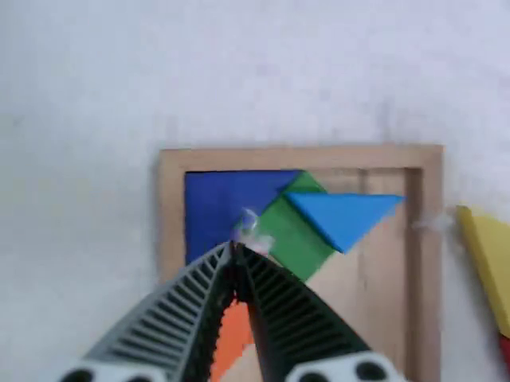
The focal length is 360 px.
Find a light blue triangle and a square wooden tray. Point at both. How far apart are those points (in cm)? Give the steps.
Light blue triangle: pixel (344, 213), depth ~ 14.9 cm
Square wooden tray: pixel (170, 207), depth ~ 14.8 cm
Difference across the image ~ 7.2 cm
Depth difference = 14.9 - 14.8 = 0.1 cm
Distance = sqrt(difference across the image**2 + depth difference**2) = sqrt(7.2**2 + 0.1**2) = 7.2 cm
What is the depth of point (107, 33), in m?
0.154
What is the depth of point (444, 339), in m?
0.170
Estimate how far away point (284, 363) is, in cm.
8.0
